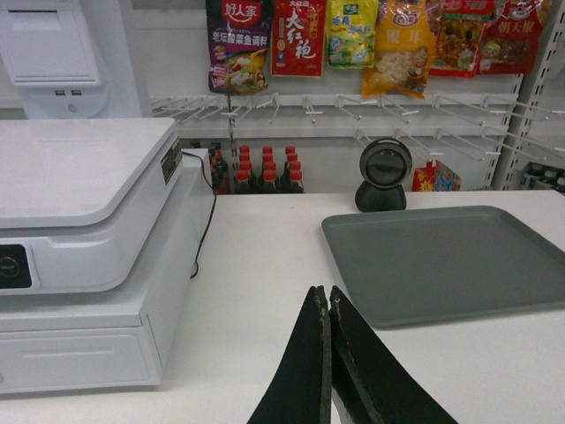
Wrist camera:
Question: What distance is the white register machine at x=79, y=256 from the camera at in centimeters?
Answer: 28.0 cm

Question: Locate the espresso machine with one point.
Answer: not in this picture

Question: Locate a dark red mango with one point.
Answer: not in frame

